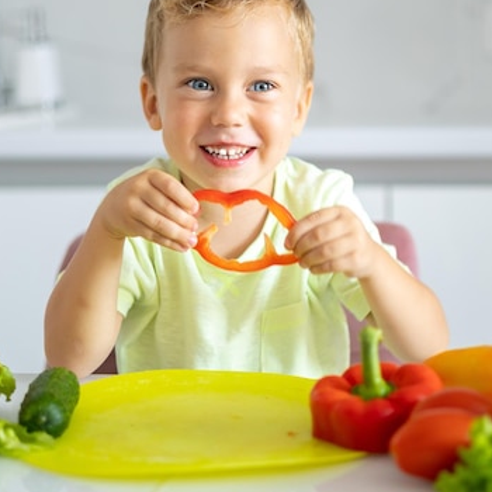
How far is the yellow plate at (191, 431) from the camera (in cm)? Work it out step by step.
Edge pixels: (22, 455), (363, 455)
True span ~ 27.0 cm
Span in the image = 363 - 22 = 341 px
Focal length ~ 1270 px
Distance from the camera = focal length * true span / span in the image = 1270 * 27.0 / 341 = 100.6 cm
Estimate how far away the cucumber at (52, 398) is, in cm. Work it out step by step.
Edge pixels: (61, 367), (35, 432)
True span ~ 5.4 cm
Span in the image = sqrt((61 - 35)**2 + (432 - 367)**2) = 70 px
Distance from the camera = focal length * true span / span in the image = 1270 * 5.4 / 70 = 98.0 cm
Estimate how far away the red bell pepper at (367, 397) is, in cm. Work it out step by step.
Edge pixels: (417, 362), (344, 447)
True span ~ 8.3 cm
Span in the image = sqrt((417 - 344)**2 + (447 - 362)**2) = 112 px
Distance from the camera = focal length * true span / span in the image = 1270 * 8.3 / 112 = 94.1 cm
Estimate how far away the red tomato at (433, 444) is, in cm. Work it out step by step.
Edge pixels: (390, 442), (469, 442)
True span ~ 5.3 cm
Span in the image = 469 - 390 = 79 px
Distance from the camera = focal length * true span / span in the image = 1270 * 5.3 / 79 = 85.2 cm
